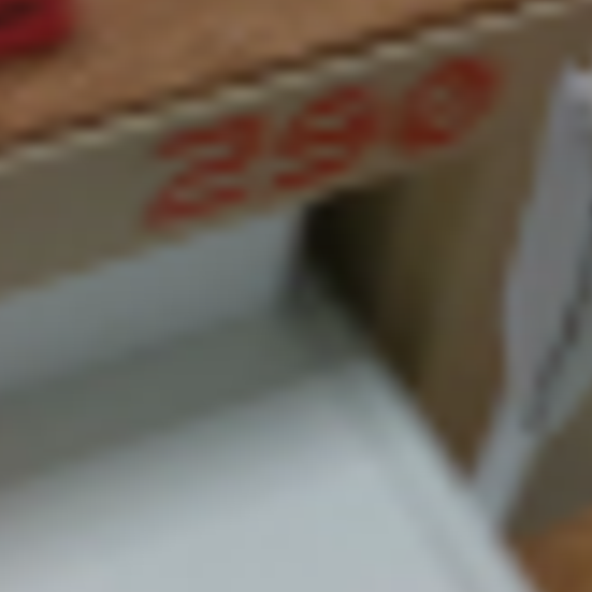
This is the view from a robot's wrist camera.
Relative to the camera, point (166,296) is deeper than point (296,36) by 10 cm.
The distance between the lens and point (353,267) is 43 cm.
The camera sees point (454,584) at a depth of 40 cm.
